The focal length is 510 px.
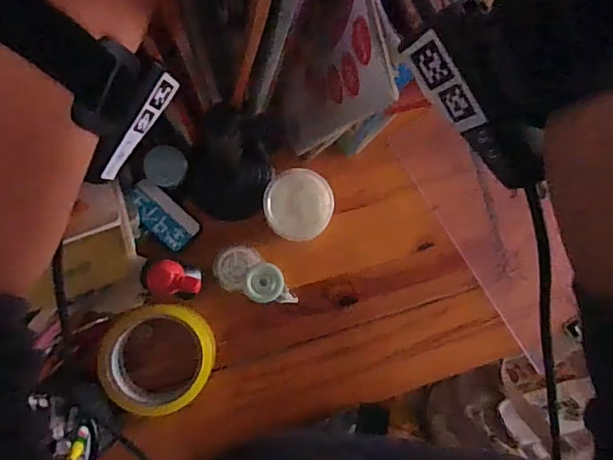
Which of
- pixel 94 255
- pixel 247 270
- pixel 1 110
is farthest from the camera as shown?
pixel 247 270

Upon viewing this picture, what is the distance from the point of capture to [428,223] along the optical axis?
54.0 cm

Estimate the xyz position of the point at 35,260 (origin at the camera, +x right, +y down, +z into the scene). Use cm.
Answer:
(-10.6, 1.2, 20.5)

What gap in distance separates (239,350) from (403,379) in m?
0.180

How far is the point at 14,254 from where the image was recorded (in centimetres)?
19.6

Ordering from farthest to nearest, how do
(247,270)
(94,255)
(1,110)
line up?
(247,270), (94,255), (1,110)

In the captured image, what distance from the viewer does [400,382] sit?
0.545 m

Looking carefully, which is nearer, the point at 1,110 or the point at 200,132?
the point at 1,110

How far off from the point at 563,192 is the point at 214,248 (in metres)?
0.405

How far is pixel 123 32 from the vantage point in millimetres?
206

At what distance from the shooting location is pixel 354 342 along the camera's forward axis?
1.773 ft

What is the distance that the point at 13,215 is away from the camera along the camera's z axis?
0.197 m

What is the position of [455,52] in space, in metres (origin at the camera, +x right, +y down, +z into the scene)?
(0.050, -0.060, 0.168)

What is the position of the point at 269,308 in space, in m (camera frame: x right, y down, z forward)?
(-0.037, 0.080, 0.520)

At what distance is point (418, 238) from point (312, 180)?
0.466 feet

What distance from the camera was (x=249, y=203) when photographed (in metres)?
0.522

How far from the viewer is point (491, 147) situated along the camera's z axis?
0.590 feet

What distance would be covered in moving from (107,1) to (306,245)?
0.364m

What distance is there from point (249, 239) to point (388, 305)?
0.165m

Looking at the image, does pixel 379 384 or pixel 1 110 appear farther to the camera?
pixel 379 384

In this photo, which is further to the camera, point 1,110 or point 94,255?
point 94,255

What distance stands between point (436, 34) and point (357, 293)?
0.388 m

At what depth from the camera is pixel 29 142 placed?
202 millimetres
